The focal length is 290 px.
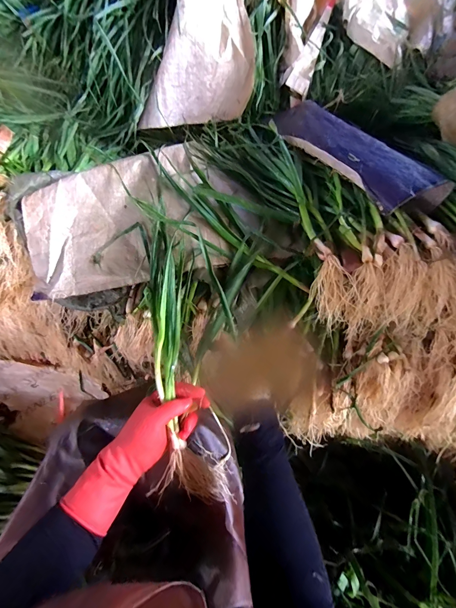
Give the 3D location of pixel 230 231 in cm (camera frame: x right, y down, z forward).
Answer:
(0.4, -13.8, 55.9)

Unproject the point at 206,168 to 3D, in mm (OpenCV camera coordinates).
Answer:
(-48, -303, 655)

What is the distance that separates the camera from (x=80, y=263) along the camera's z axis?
56.1cm

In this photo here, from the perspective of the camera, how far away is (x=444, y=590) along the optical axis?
1.581ft

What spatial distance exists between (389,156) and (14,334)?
0.808 metres

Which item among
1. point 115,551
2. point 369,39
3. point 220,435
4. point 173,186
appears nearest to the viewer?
point 115,551

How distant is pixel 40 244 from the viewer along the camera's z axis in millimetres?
559

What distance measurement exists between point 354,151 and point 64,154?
64.2 centimetres

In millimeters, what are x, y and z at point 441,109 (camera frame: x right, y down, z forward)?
(419, -381, 576)

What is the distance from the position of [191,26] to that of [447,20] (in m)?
0.695

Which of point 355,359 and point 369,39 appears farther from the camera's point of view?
point 369,39

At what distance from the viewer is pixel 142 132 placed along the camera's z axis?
0.810 meters

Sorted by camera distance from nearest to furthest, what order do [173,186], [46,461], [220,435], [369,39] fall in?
[46,461] → [220,435] → [173,186] → [369,39]

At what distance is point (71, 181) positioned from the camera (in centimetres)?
60.7

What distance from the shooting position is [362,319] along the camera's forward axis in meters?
0.475

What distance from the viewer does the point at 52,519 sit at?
33.9cm

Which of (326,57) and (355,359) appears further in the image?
(326,57)

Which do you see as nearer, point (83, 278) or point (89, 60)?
point (83, 278)

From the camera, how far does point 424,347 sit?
1.501ft

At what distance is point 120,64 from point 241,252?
2.167ft

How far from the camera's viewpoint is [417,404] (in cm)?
49.2

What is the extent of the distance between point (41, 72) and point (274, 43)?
638 millimetres

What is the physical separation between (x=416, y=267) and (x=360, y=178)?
0.177 meters
